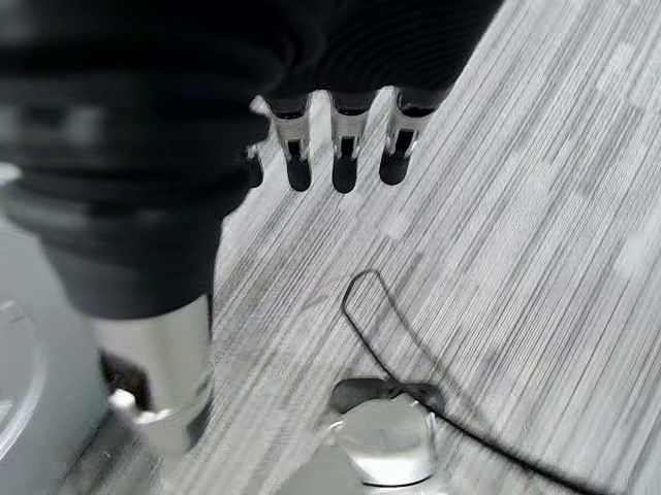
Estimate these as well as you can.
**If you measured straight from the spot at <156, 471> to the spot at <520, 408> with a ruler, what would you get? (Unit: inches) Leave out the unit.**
24.1

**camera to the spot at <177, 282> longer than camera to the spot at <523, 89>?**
No.

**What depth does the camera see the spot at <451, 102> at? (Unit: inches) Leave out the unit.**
25.3

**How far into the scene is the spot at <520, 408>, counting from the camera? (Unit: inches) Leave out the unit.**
20.5

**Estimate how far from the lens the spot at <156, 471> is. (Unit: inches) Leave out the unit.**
22.1

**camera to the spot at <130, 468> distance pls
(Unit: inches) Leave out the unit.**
22.4

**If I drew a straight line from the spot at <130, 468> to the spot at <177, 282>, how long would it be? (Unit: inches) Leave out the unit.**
27.1

